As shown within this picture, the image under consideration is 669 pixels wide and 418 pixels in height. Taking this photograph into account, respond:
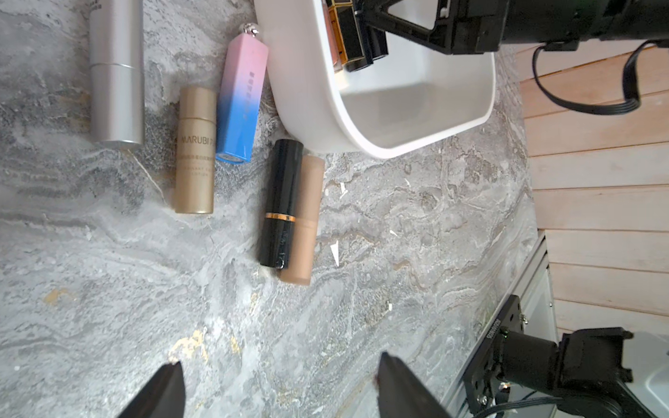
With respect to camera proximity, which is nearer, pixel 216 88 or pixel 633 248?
pixel 216 88

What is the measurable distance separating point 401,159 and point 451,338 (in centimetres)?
21.4

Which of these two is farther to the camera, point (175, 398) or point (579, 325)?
point (579, 325)

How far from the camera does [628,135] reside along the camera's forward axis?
595 millimetres

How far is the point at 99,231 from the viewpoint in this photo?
135mm

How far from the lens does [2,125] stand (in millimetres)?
108

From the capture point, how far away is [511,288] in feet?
1.86

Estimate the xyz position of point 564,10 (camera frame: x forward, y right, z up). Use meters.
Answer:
(0.207, 0.131, 0.109)

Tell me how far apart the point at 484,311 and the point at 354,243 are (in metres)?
0.29

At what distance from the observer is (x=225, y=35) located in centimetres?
18.4

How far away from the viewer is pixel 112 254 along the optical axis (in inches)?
5.51

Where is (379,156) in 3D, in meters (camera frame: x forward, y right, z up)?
(0.189, 0.024, 0.028)

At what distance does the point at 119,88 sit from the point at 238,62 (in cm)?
6.9

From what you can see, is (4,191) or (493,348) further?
(493,348)

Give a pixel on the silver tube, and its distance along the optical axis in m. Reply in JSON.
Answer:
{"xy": [116, 54], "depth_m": 0.120}

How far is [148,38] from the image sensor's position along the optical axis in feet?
0.49

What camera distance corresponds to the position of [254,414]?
0.20 metres

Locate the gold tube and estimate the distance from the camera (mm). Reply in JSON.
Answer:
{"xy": [195, 148], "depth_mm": 153}

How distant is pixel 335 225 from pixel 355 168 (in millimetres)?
51
